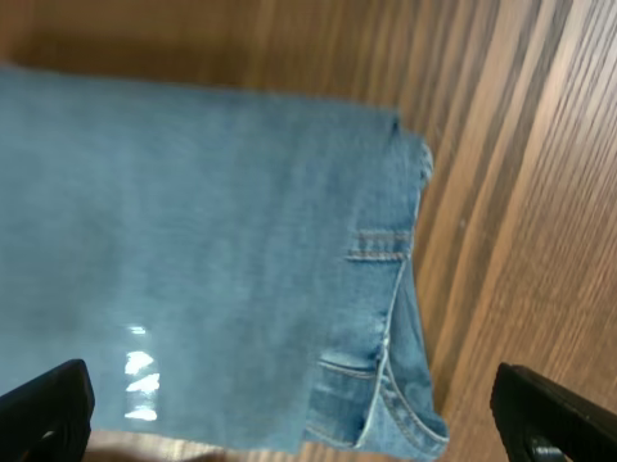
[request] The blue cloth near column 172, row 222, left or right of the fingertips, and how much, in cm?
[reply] 5.5 centimeters to the left, roughly.
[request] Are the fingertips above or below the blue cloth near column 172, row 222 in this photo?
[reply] The fingertips appear below the blue cloth near column 172, row 222 in the photo.
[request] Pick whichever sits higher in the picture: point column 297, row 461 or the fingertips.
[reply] The fingertips are higher in the picture.
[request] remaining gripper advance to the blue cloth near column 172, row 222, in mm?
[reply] 90 millimeters.
